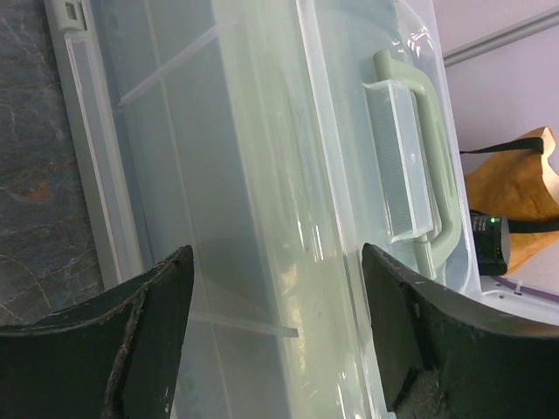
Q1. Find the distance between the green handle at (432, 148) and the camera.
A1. ~8.1 in

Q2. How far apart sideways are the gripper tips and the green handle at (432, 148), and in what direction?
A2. 3.6 in right

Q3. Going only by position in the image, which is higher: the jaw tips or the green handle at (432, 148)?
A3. the green handle at (432, 148)

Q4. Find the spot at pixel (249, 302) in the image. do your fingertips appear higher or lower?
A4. higher

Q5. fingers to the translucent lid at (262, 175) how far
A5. ~1.5 in

